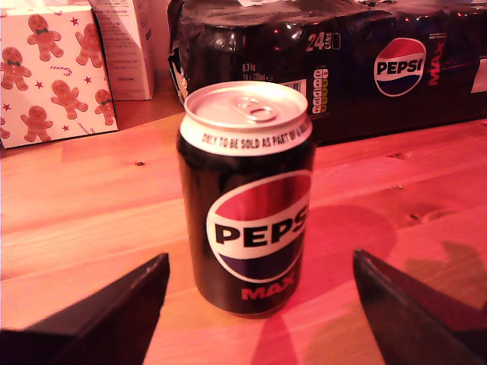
(1) At what distance from the camera does the can near (246, 144) appear? Use cm. A rough figure will do. Digits only.
Solution: 13
(2) At what distance from the camera does the gingerbread-print box appear? Use cm. A rough figure will do. Digits only.
Solution: 34
(3) I'm curious how wide the can near (246, 144) is. Use cm. A rough figure will do. Digits only.
Solution: 6
(4) What is the length of the can near (246, 144) at its widest or tallest, whichever is longer? Use cm. A rough figure will do. Digits only.
Solution: 12
